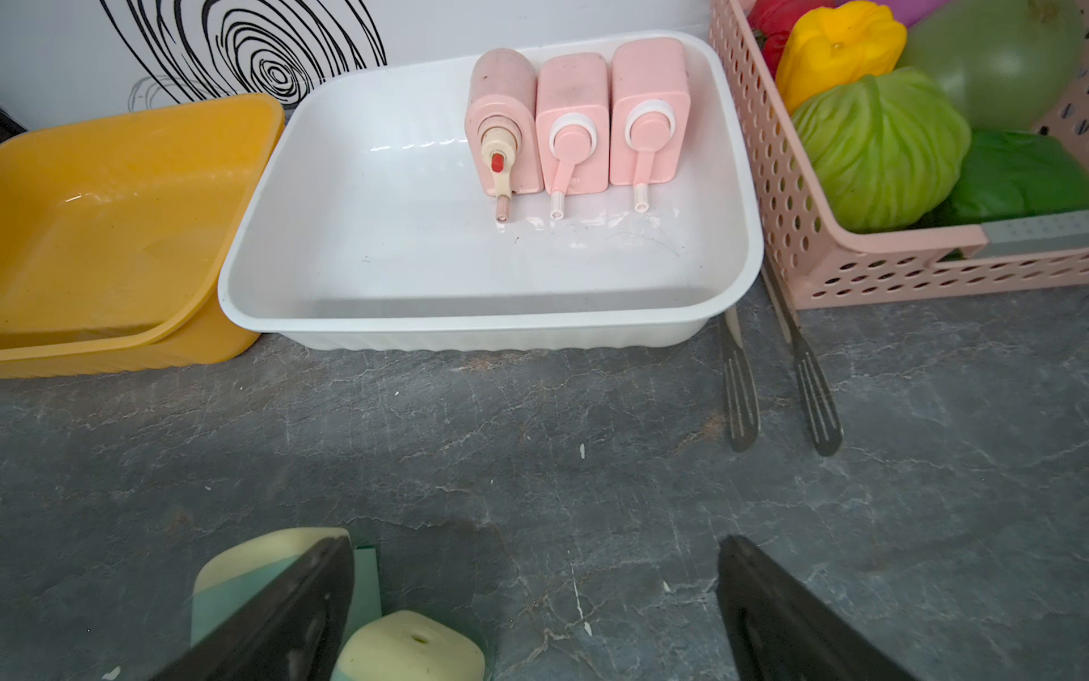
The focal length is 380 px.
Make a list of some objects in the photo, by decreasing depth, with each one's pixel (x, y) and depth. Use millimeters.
1. white plastic tray: [370, 223], 359 mm
2. pink bottle: [499, 129], 278 mm
3. pink bottle: [572, 117], 269 mm
4. pink bottle: [651, 95], 261 mm
5. yellow bell pepper: [826, 49], 255 mm
6. metal tongs: [824, 425], 233 mm
7. green round vegetable: [884, 151], 213 mm
8. pink plastic basket: [821, 263], 212 mm
9. green and cream object: [231, 578], 173 mm

